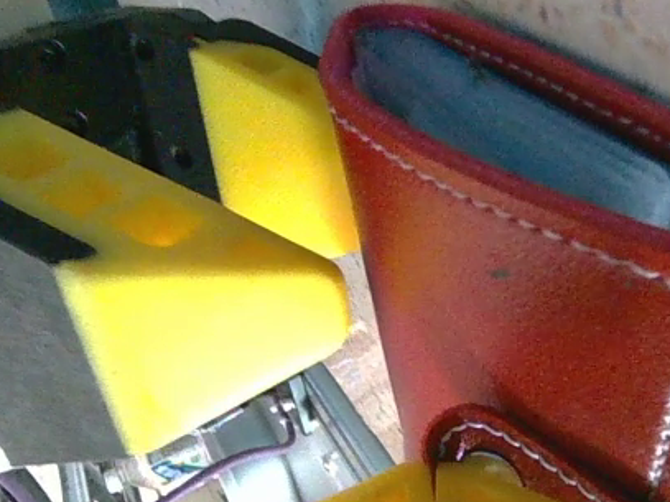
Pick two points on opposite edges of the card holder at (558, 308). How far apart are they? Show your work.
Actual size ≈ 5.4 cm
Edge pixels: (499, 447), (554, 54)
Size in the image = √((554 - 499)² + (447 - 54)²) = 397 px
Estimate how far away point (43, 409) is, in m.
0.100
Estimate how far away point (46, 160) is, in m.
0.099
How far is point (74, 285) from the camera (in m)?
0.084
